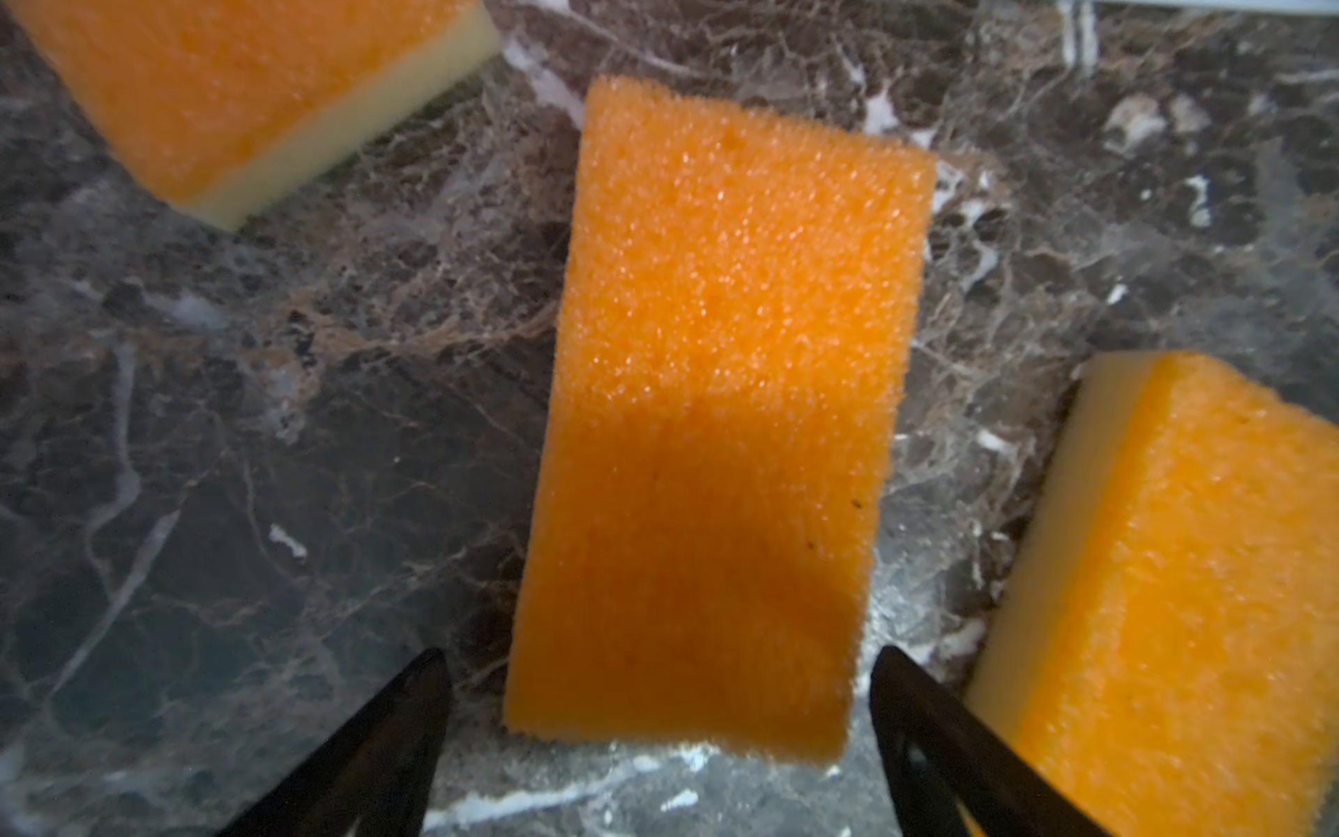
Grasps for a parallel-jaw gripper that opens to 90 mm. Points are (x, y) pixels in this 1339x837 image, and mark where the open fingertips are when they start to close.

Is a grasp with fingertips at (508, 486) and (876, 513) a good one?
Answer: Yes

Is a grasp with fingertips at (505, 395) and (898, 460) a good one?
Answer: Yes

